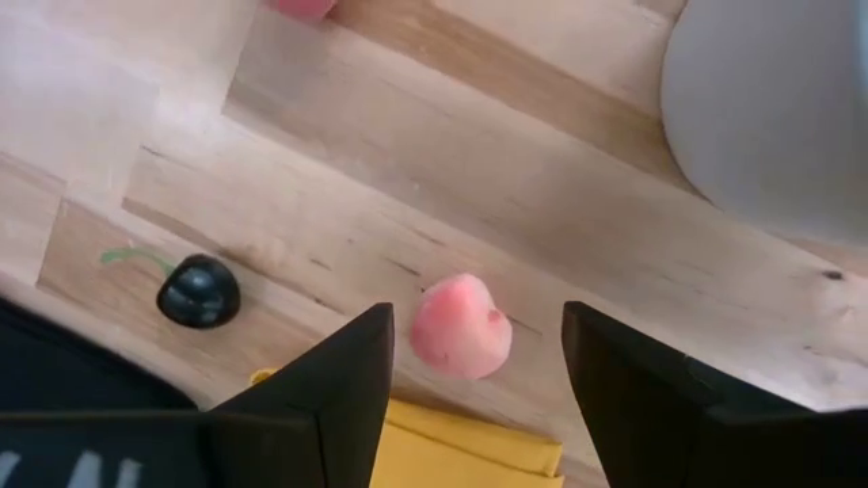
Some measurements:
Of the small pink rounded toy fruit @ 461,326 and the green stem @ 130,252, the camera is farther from the green stem.
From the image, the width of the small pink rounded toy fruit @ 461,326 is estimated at 2.9 centimeters.
